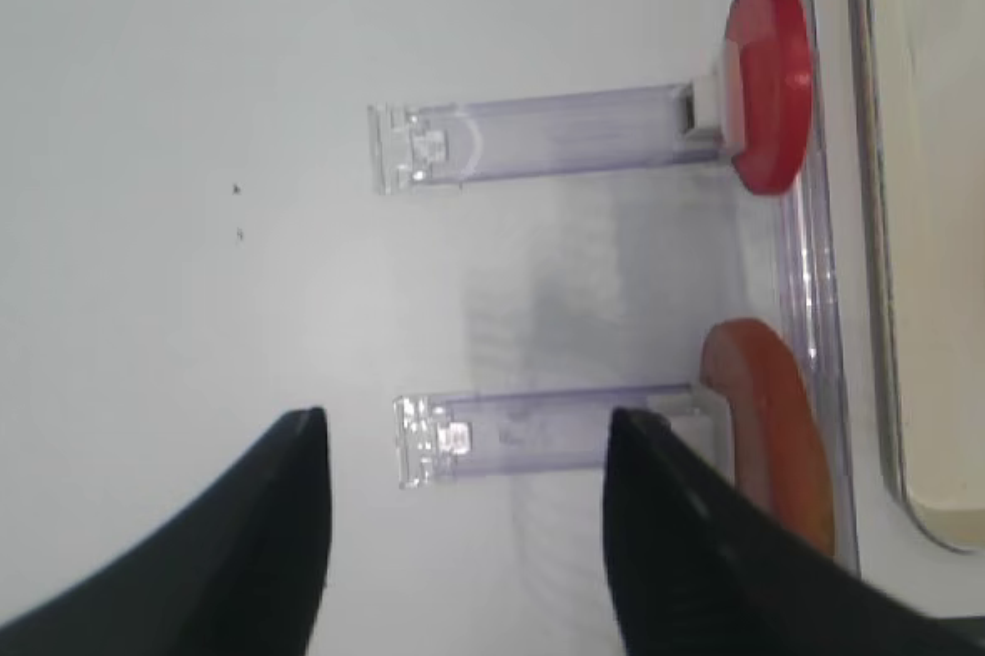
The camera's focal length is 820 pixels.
What translation, sideways and vertical only, points the jaws at the tomato slice located at <768, 79>?
Answer:
106 millimeters right and 23 millimeters up.
Along the tool's pointing axis, how far past the tip is the tomato slice located at <768, 79>?
Answer:
179 millimeters.
